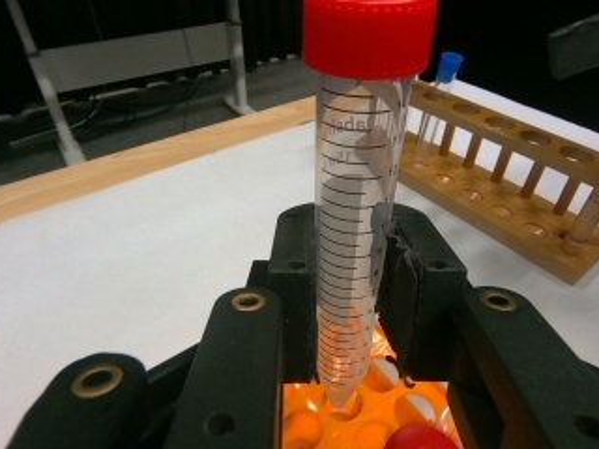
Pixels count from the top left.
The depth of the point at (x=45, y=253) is 31.9 centimeters.
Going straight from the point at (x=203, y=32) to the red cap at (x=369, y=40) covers 184.4 centimeters.
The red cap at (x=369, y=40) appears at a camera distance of 5.6 centimeters.
